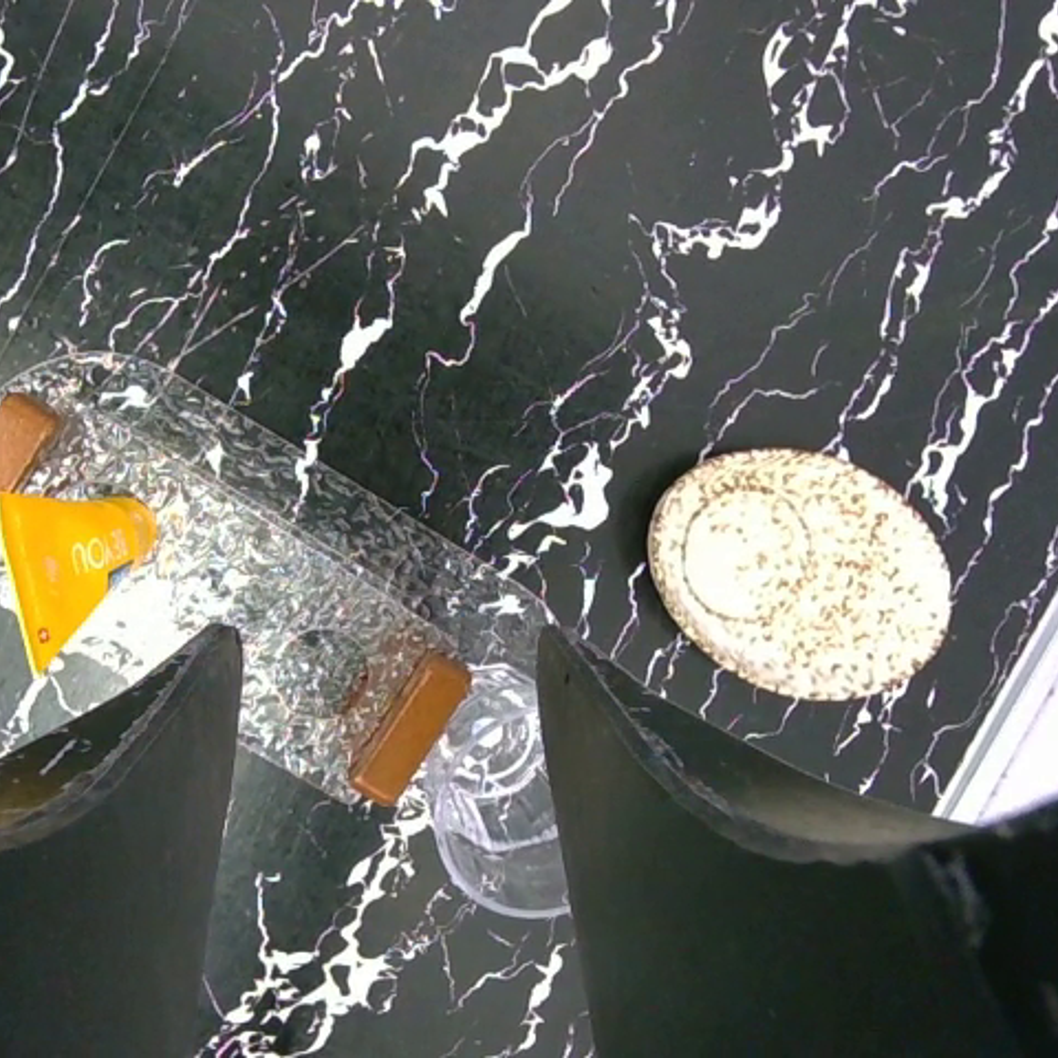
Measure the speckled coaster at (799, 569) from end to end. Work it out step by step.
Actual size ≈ 12.1 cm
Opposite edges: (799, 450), (799, 697)
Size in pixels = 697 - 450 = 247 px
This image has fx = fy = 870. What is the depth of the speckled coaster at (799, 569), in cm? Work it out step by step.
Distance = focal length · actual size / size in pixels = 870 · 12.1 / 247 = 42.6 cm
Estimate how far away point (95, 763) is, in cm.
8.7
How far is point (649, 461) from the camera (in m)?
0.408
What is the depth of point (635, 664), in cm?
41.9
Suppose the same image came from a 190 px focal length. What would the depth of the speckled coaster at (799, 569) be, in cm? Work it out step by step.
Distance = focal length · actual size / size in pixels = 190 · 12.1 / 247 = 9.3 cm
